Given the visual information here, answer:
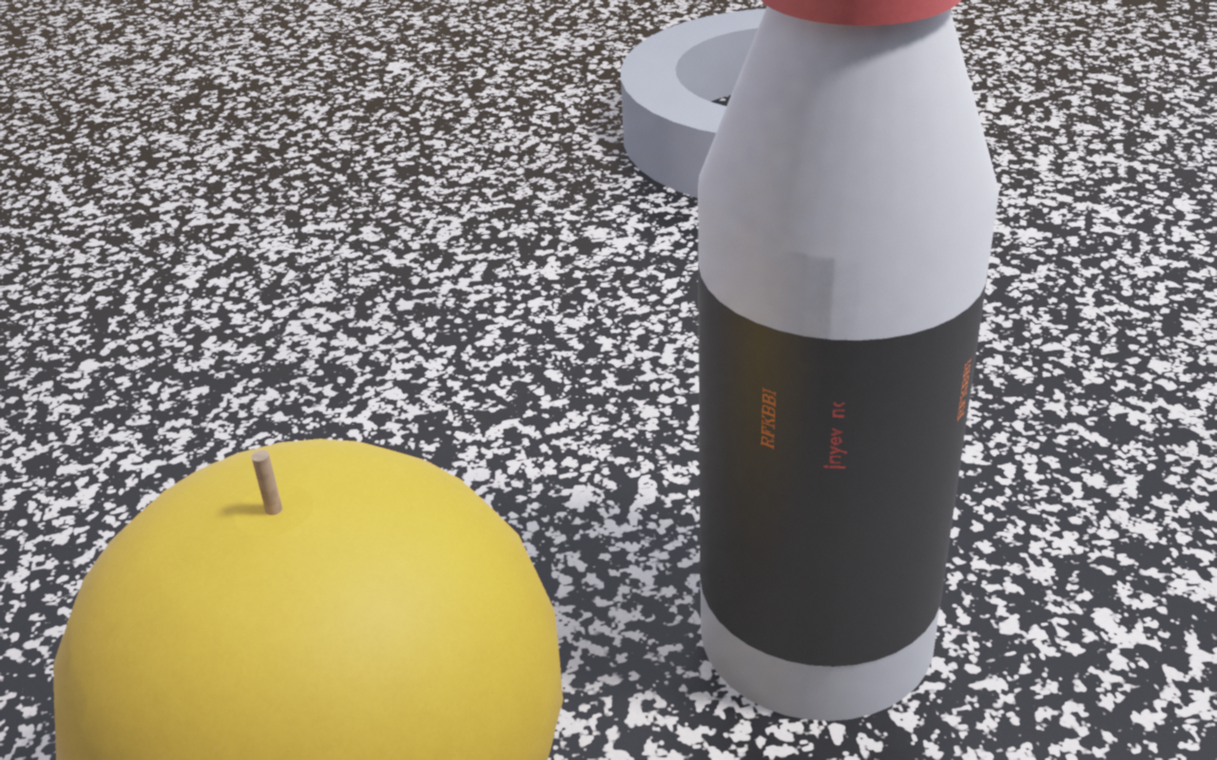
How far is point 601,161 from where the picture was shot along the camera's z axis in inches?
17.56

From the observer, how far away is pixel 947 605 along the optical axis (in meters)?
0.271

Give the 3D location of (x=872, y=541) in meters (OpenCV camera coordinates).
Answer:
(0.045, 0.027, 0.222)

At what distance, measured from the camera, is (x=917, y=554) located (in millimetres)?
229

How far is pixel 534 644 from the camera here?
20.0 centimetres

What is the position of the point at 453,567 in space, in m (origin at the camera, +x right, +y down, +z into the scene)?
(-0.023, 0.027, 0.192)

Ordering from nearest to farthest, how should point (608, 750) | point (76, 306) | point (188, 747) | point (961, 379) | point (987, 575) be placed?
1. point (188, 747)
2. point (961, 379)
3. point (608, 750)
4. point (987, 575)
5. point (76, 306)

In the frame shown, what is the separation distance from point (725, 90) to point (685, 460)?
0.213m

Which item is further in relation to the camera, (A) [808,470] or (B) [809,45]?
(A) [808,470]

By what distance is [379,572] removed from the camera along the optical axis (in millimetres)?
186

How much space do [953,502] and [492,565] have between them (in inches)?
3.39

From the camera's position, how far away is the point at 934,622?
0.816 feet

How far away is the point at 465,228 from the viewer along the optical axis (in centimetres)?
41.2

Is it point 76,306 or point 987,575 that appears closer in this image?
point 987,575

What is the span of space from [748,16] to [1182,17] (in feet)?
0.606

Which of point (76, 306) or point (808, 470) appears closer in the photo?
point (808, 470)

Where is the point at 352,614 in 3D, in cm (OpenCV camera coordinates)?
(-3.5, 3.2, 18.1)

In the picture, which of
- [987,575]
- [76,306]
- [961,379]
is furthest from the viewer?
[76,306]

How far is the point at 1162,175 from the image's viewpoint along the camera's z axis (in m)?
0.419

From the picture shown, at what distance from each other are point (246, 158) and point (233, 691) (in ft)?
1.046

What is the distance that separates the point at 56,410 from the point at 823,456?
0.221 metres

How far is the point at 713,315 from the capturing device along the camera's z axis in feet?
0.696

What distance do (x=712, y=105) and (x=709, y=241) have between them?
8.88 inches
